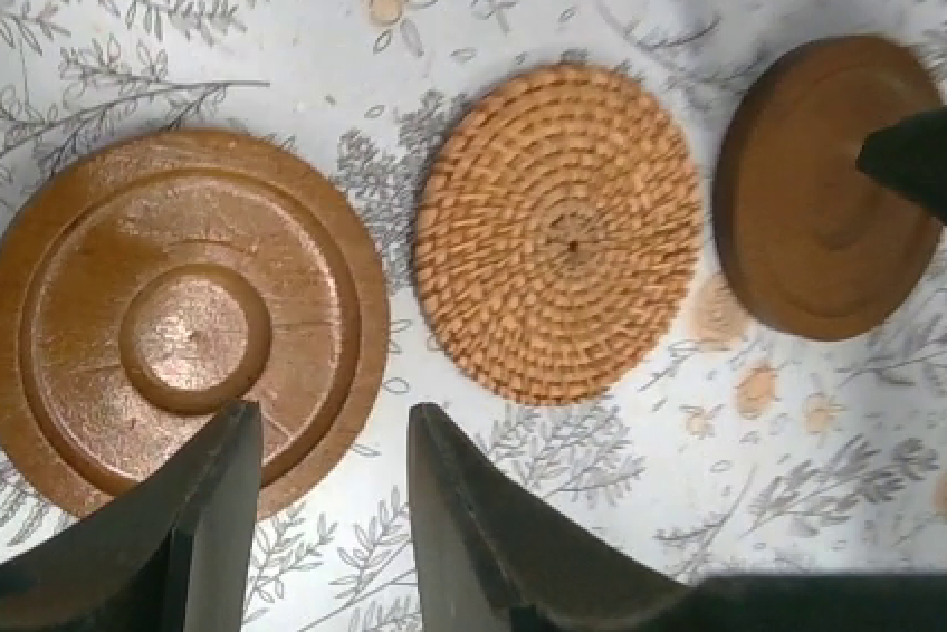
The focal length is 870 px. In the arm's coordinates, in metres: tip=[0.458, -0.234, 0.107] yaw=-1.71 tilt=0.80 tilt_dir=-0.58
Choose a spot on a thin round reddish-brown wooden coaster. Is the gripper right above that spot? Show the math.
Thin round reddish-brown wooden coaster: at (825, 251)
Going straight down, the gripper lands at: (198, 326)
Error right in the picture ≈ 0.226 m
Error up in the picture ≈ 0.013 m
Picture right, in the arm's axes = (cos(yaw), sin(yaw)) = (cos(-1.71), sin(-1.71)) = (-0.139, -0.990)
Picture up, in the arm's axes = (-sin(yaw), cos(yaw)) = (0.990, -0.139)
Move = error right × picture right + error up × picture up = 0.226 × (-0.139, -0.990) + 0.013 × (0.990, -0.139) = (-0.019, -0.226) m
Target = tip + move = (0.458, -0.234) + (-0.019, -0.226) = (0.439, -0.460) m
Distance to move = √((-0.019)² + (-0.226)²) = 0.227 m
Lined up (within 0.02 m)? 0.227 ≥ 0.02, so no
